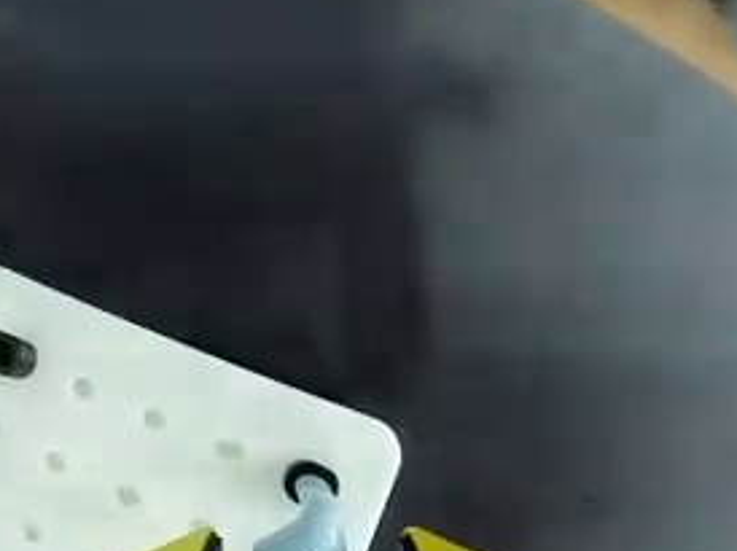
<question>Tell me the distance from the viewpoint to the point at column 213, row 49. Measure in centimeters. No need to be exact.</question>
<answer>16 cm</answer>
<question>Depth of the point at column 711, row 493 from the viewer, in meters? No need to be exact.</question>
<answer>0.16 m</answer>
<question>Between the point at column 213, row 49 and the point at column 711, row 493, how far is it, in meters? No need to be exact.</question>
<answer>0.21 m</answer>
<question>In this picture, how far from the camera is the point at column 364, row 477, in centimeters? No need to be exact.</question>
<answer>13 cm</answer>
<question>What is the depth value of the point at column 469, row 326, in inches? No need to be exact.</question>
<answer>6 in</answer>
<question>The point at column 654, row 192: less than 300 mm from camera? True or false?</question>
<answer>true</answer>
